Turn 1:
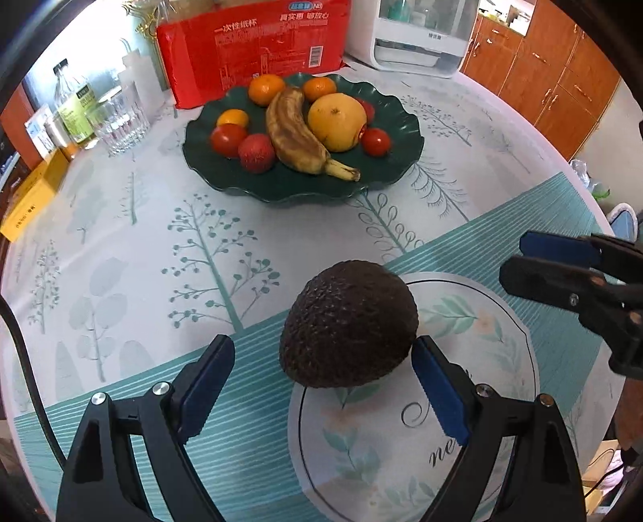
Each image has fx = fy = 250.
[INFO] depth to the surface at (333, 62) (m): 0.303
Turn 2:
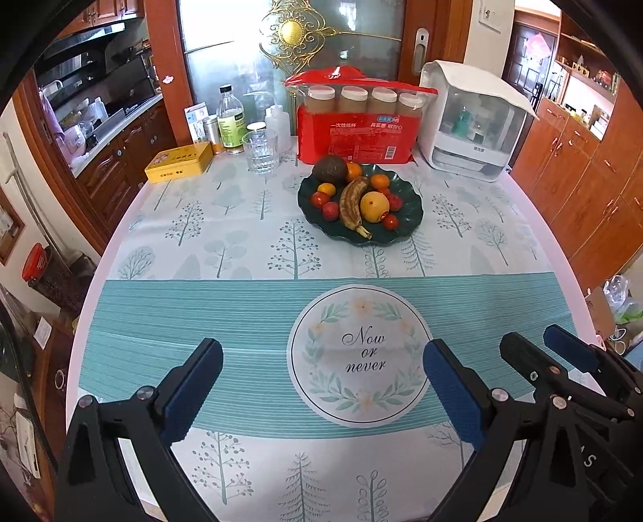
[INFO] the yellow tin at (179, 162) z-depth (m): 0.510
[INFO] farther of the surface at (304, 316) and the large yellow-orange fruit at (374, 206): large yellow-orange fruit at (374, 206)
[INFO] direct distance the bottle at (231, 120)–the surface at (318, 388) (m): 0.617
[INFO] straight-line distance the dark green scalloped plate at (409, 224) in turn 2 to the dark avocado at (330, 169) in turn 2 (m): 0.185
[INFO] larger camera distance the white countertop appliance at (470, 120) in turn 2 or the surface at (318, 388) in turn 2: white countertop appliance at (470, 120) in turn 2
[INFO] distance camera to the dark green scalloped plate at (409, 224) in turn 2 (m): 0.418
